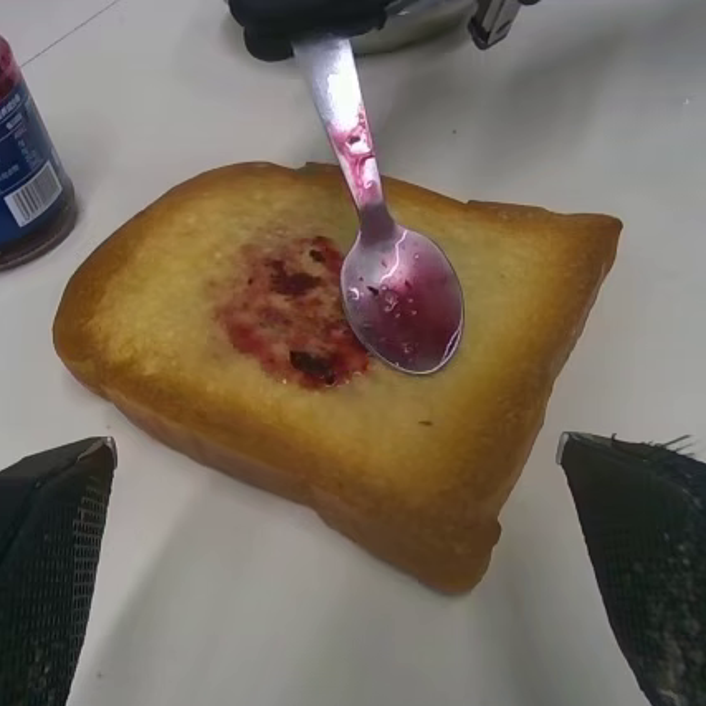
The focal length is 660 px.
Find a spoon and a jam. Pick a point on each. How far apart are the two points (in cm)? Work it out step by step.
Spoon: at (402, 290), depth ≈ 15.8 cm
Jam: at (280, 314), depth ≈ 16.9 cm
Gap in the image plane ≈ 3.0 cm
Depth gap = 16.9 - 15.8 = 1.1 cm
Distance = √(gap in the image plane² + depth gap²) = √(3.0² + 1.1²) = 3.2 cm
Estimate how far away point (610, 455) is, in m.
0.09
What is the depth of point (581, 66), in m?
0.26
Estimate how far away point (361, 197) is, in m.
0.16
